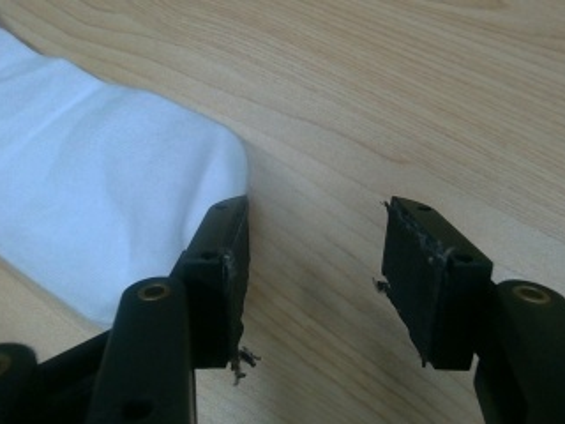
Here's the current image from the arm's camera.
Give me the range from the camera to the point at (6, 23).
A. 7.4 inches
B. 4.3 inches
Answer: A
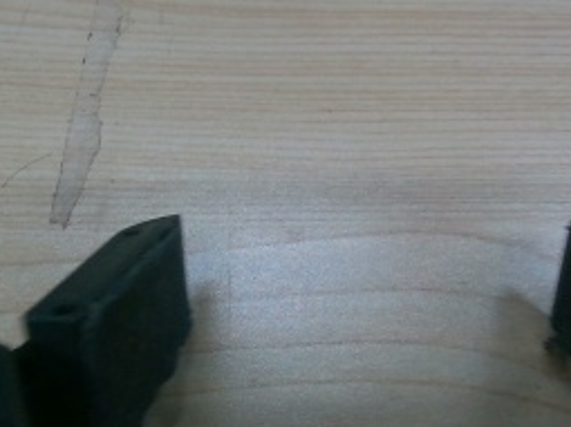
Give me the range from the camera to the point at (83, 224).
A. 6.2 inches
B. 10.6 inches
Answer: A
